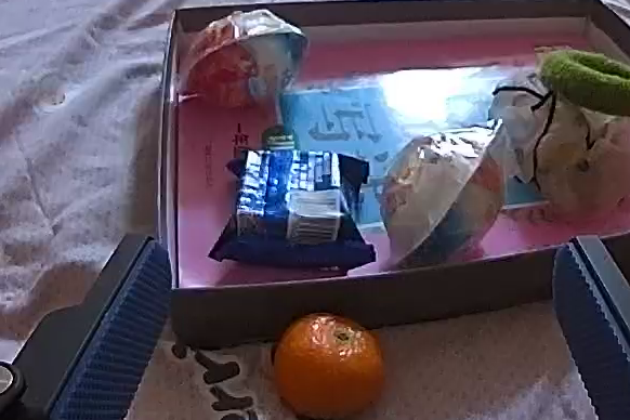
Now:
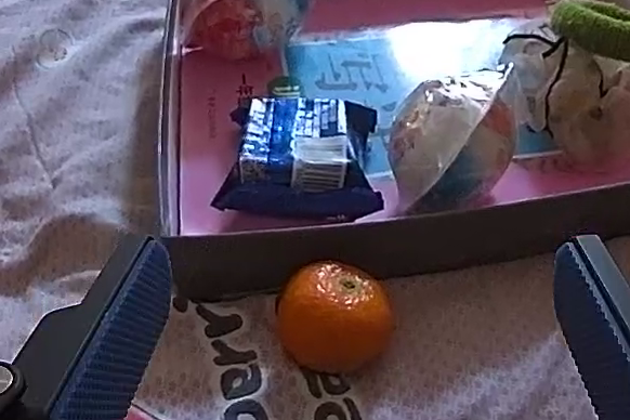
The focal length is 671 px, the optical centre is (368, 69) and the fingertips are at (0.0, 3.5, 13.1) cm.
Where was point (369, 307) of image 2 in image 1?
[362, 358]
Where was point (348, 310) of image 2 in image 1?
[342, 360]
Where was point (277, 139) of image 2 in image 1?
[273, 191]
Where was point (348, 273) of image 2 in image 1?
[341, 325]
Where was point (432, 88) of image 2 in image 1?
[424, 144]
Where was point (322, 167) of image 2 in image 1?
[316, 220]
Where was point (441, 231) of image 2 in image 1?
[431, 283]
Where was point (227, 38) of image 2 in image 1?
[223, 88]
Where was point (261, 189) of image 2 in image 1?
[257, 242]
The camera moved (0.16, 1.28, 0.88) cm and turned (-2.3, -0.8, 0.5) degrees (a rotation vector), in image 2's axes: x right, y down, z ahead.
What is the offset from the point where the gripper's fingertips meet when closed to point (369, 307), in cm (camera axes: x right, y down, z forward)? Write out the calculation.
Match in image 1: (362, 358)
Lens distortion: too large to triangulate
Depth ≈ 21.9 cm
Right of the camera ≈ 0.0 cm
Down from the camera ≈ 8.2 cm
From the fingertips = (right, down, depth) − fingertips = (0.0, 8.2, 21.9) − (0.0, 3.5, 13.1) = (0.0, 4.7, 8.8) cm
Between the fingers? no
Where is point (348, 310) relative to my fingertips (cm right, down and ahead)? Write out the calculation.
Match in image 1: (342, 360)
Lens distortion: too large to triangulate
Depth ≈ 21.5 cm
Right of the camera ≈ -0.7 cm
Down from the camera ≈ 8.1 cm
From the fingertips = (right, down, depth) − fingertips = (-0.7, 8.1, 21.5) − (0.0, 3.5, 13.1) = (-0.7, 4.6, 8.4) cm
Between the fingers? no
